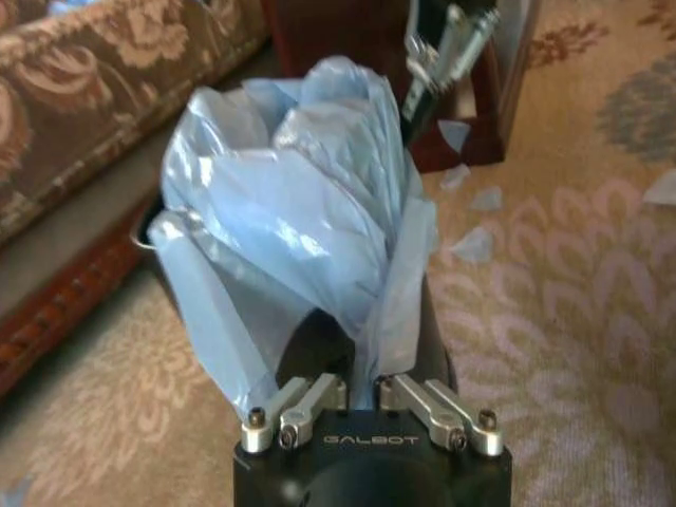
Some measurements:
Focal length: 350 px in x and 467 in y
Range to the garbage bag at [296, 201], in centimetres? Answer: Its depth is about 20.1 cm.
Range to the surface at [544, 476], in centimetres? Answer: Its depth is about 30.1 cm.
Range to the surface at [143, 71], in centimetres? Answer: Its depth is about 77.9 cm.
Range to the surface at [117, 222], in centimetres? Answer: Its depth is about 80.7 cm.
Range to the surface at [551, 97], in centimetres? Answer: Its depth is about 73.0 cm.
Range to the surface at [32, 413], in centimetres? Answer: Its depth is about 71.7 cm.
